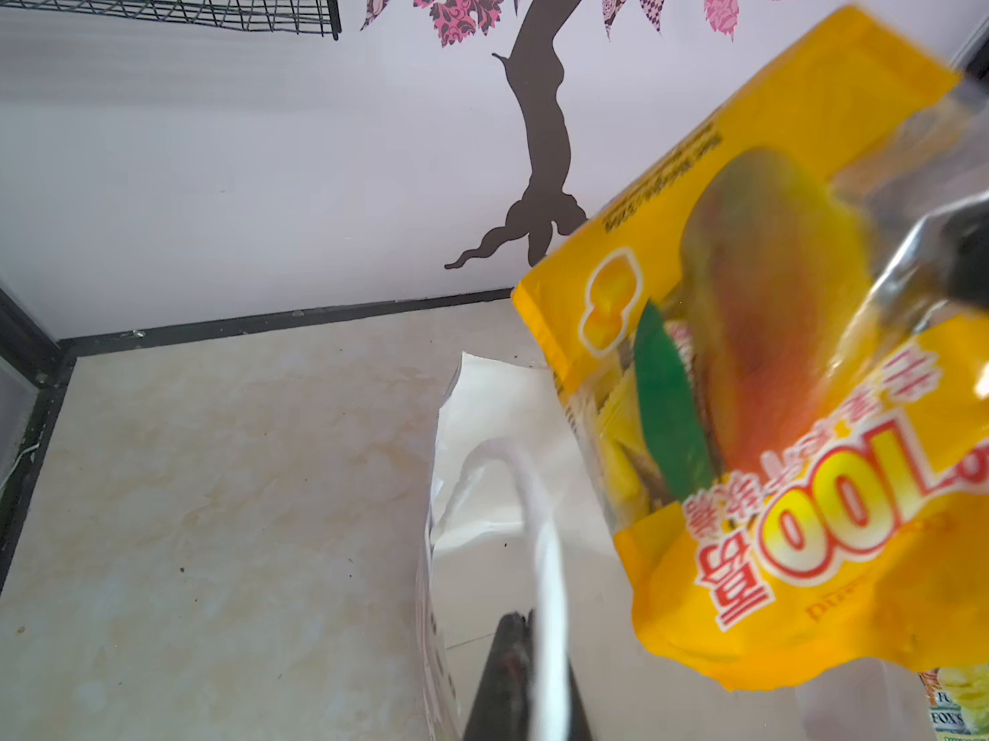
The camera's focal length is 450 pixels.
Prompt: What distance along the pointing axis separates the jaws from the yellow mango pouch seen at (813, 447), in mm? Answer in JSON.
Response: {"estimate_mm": 35}

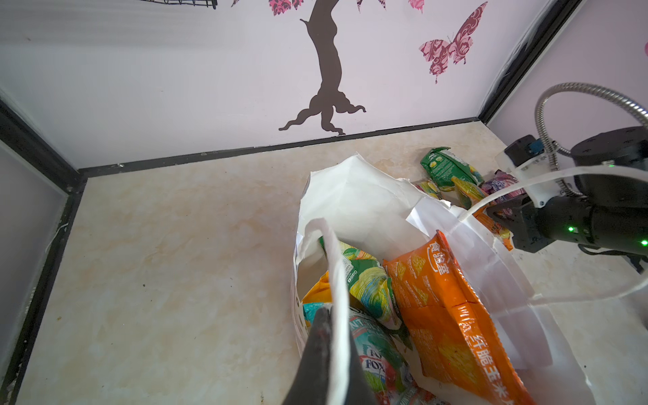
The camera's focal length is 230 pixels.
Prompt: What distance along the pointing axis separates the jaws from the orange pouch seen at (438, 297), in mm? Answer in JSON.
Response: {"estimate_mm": 84}

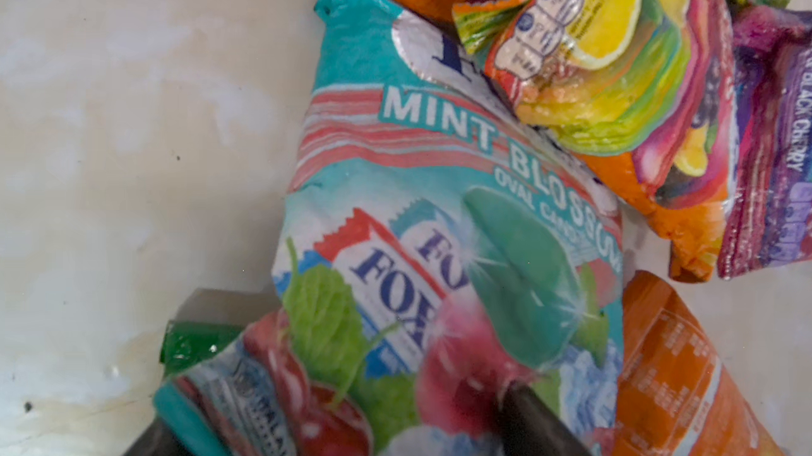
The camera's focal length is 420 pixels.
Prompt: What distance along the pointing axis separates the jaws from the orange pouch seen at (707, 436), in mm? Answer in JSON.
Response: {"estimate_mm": 33}

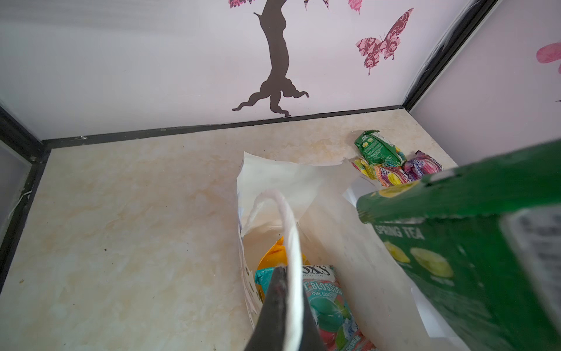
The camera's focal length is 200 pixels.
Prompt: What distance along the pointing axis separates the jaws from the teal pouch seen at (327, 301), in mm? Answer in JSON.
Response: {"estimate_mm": 86}

